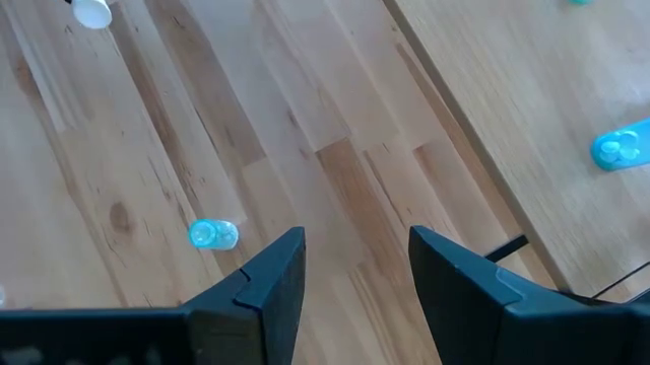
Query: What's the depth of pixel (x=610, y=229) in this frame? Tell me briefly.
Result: Roughly 187 millimetres from the viewpoint.
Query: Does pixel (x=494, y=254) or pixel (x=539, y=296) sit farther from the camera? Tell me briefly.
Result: Pixel (x=494, y=254), I'd say.
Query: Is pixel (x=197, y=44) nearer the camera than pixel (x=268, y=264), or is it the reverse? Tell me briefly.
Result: Pixel (x=268, y=264) is closer.
